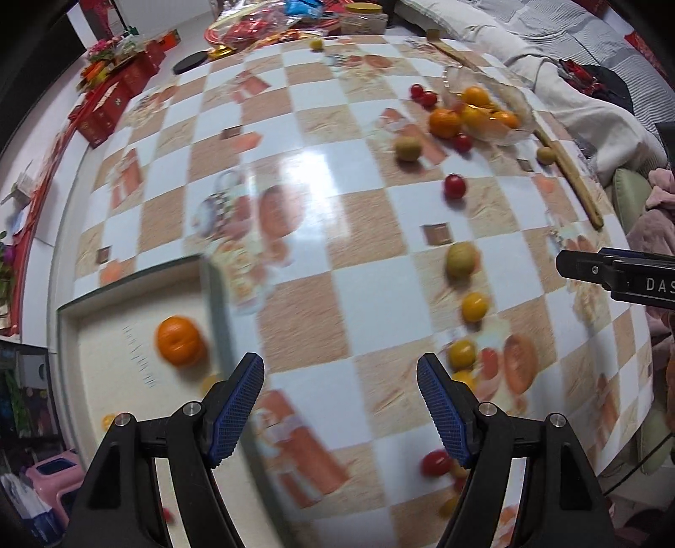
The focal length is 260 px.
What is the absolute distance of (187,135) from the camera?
24.7cm

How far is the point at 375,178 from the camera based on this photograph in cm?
22.3

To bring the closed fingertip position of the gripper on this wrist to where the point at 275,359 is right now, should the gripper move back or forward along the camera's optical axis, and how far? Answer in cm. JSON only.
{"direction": "forward", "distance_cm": 5.4}

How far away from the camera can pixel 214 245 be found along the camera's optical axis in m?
0.208

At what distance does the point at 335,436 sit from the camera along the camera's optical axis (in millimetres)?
170

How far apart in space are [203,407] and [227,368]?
0.092 m

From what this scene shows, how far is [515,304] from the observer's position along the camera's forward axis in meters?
0.193

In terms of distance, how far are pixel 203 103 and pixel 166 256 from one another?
9.57 inches

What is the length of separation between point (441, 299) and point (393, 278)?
42 millimetres

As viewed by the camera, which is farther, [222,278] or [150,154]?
[150,154]

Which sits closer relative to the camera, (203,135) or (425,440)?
(425,440)

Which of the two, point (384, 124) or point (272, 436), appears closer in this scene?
point (272, 436)

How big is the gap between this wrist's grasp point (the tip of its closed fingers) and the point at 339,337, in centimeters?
5.8

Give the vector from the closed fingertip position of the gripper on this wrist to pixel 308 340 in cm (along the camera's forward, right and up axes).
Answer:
(5.8, -2.3, -0.4)

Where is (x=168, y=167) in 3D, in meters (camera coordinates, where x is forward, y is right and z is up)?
(0.234, -0.203, 0.142)

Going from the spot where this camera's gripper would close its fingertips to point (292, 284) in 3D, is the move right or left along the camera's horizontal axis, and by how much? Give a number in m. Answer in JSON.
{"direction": "left", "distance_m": 0.036}

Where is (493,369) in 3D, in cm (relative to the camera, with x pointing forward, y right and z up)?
(18.0, 12.6, -6.7)

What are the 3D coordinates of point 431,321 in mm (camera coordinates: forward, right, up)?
(191, 71, -26)

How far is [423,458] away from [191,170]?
35.2 cm

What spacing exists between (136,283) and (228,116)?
8.90 inches

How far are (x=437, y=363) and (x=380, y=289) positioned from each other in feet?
0.323

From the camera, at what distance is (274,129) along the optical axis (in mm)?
241

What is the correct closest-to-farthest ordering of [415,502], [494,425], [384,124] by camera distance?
[494,425] → [415,502] → [384,124]

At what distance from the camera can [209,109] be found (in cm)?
25.8

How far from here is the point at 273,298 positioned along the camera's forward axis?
19.6 cm

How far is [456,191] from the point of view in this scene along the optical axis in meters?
0.203

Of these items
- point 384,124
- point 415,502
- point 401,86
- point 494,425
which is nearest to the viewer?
point 494,425
